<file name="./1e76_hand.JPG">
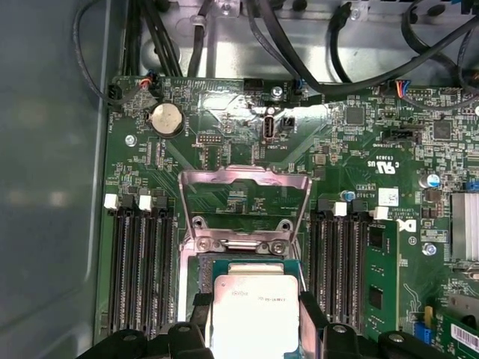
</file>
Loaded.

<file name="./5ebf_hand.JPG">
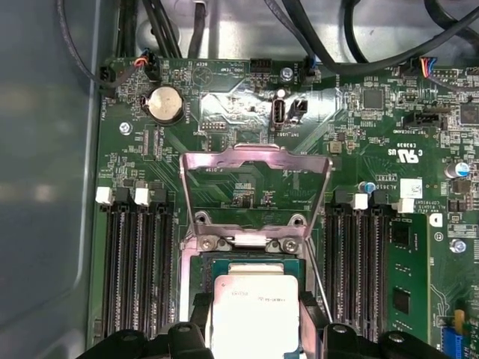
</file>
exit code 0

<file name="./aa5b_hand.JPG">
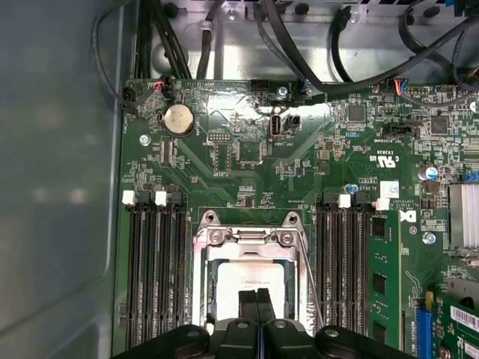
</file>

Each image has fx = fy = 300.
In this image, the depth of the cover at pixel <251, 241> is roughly 8 in.
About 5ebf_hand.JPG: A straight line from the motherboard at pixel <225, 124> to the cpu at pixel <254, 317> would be 4 in long.
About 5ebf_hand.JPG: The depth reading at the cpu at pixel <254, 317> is 6 in.
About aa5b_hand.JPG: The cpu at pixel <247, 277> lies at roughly 7 in from the camera.
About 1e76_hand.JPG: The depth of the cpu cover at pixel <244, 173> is 7 in.
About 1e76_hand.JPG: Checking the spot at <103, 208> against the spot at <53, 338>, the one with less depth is the spot at <53, 338>.
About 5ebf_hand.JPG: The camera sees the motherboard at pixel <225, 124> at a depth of 7 in.
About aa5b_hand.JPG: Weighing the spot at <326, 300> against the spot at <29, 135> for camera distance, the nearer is the spot at <29, 135>.
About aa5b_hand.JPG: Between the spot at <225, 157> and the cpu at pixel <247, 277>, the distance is 3 in.
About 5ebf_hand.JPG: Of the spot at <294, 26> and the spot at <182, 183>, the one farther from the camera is the spot at <182, 183>.
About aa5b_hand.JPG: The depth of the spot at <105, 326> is 8 in.
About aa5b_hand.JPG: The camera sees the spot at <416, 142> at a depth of 8 in.
